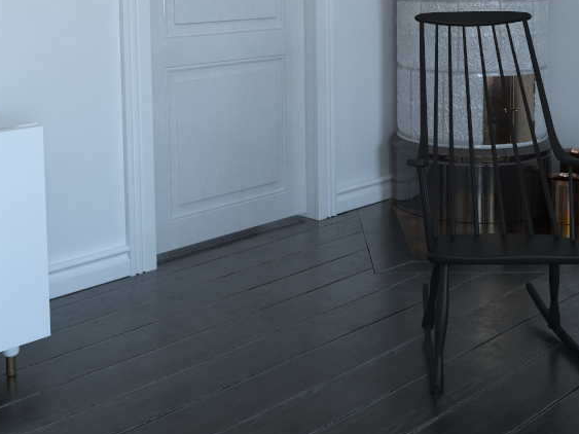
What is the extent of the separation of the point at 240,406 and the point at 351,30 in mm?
2193

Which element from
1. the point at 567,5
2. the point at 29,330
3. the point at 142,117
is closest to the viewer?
the point at 29,330

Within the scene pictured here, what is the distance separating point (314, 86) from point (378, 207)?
2.36ft

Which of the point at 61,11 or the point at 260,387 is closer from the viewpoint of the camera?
the point at 260,387

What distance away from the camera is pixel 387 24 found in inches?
173

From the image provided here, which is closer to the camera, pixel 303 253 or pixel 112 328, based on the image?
pixel 112 328

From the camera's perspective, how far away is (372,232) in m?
4.05

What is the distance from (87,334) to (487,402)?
1.26m

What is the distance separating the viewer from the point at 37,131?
2.53 metres

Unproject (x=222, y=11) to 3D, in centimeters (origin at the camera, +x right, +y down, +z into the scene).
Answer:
(-28, -85, 370)

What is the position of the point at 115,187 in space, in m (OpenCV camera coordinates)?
(-0.65, -0.11, 3.43)

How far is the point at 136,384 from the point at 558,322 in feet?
4.30

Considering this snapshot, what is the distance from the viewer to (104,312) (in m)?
3.19

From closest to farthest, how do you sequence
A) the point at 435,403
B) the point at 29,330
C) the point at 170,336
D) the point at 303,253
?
the point at 435,403
the point at 29,330
the point at 170,336
the point at 303,253

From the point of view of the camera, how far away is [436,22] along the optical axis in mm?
3025

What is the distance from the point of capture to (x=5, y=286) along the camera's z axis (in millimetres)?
2560

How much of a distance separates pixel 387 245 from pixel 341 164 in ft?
1.97

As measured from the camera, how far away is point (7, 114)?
306 cm

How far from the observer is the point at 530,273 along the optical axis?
11.6 ft

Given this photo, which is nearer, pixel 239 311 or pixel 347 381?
pixel 347 381

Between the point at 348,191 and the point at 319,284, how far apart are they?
102cm

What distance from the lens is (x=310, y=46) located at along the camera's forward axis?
160 inches

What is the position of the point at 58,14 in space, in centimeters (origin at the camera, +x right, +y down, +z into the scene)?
(-82, -70, 311)
